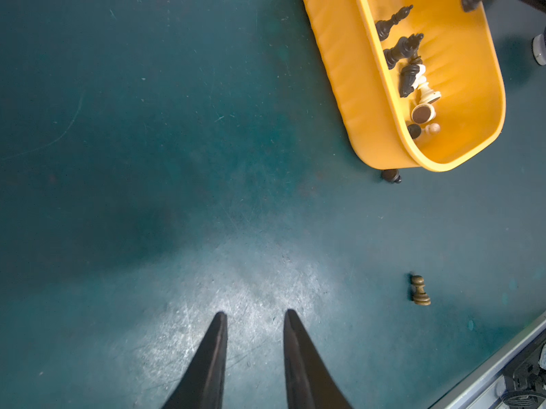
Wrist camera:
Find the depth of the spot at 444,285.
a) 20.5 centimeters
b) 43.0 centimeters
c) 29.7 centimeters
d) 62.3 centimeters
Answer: c
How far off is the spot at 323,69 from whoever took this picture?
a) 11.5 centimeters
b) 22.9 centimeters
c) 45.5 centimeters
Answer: b
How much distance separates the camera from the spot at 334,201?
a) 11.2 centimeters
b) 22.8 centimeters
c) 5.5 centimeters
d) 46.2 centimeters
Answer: b
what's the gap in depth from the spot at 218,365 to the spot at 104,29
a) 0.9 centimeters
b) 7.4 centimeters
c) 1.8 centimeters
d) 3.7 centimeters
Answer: b
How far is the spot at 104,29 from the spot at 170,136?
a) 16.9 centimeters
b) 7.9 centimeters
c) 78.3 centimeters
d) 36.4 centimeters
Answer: b
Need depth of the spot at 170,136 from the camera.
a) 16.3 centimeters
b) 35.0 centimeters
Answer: a
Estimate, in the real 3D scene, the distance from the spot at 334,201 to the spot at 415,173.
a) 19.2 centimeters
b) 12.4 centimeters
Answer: b
